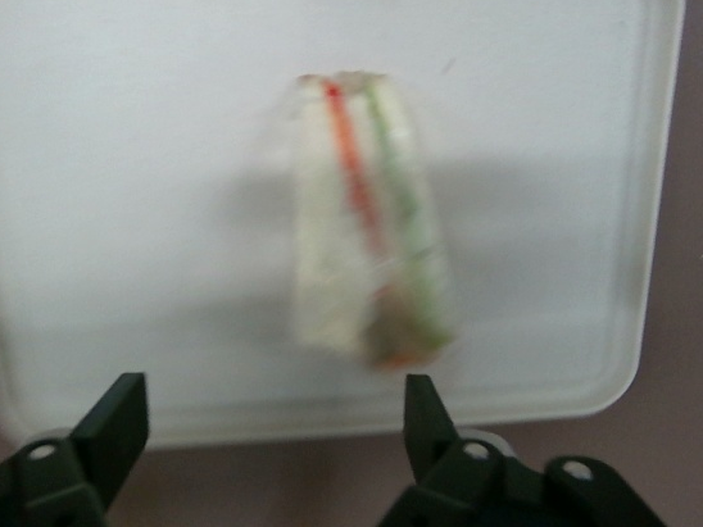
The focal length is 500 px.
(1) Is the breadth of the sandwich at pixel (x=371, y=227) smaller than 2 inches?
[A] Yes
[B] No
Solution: [B] No
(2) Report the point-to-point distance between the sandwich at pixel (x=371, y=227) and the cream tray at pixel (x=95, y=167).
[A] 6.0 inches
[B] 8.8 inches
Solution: [A] 6.0 inches
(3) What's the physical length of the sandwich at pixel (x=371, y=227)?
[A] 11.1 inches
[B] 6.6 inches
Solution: [B] 6.6 inches
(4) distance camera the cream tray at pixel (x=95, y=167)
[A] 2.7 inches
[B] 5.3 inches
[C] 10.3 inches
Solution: [C] 10.3 inches
